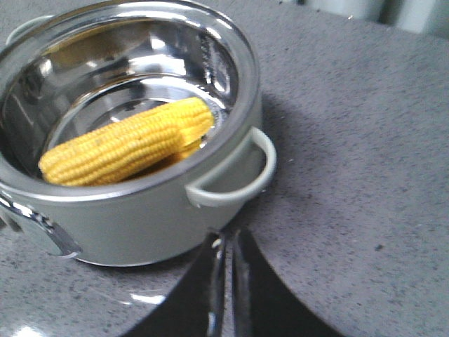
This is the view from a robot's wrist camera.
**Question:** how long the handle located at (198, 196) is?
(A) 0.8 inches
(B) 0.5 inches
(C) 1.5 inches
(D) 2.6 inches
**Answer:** (D)

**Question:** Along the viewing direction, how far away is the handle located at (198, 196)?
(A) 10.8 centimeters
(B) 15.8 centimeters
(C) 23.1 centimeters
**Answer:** (C)

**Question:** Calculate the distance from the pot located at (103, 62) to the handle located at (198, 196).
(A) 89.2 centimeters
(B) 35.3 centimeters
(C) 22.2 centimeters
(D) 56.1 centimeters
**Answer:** (C)

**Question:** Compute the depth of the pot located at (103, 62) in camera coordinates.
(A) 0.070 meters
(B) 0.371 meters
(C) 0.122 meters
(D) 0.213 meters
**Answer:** (B)

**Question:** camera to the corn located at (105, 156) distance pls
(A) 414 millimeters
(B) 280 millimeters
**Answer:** (B)

